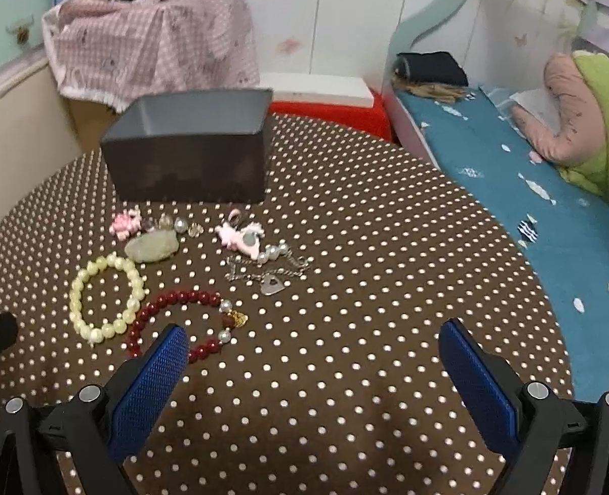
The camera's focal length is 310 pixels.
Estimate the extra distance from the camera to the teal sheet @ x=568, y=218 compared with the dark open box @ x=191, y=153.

About 0.53 meters

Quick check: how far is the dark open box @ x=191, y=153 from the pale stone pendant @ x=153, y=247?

About 0.08 meters

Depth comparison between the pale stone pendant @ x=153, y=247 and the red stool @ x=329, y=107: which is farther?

The red stool

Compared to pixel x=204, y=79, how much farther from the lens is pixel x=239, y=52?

About 0.20 meters

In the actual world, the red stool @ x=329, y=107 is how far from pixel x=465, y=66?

About 0.85 meters

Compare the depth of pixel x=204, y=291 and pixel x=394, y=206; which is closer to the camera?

Pixel x=204, y=291

